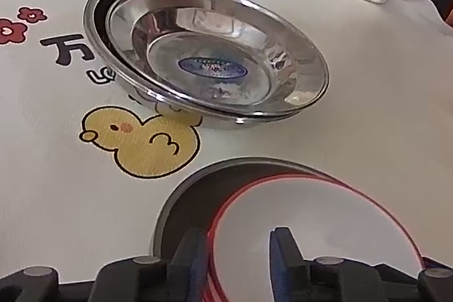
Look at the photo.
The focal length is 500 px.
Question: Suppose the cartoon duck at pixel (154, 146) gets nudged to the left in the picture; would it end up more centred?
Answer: No.

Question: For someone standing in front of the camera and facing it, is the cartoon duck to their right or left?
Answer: Right.

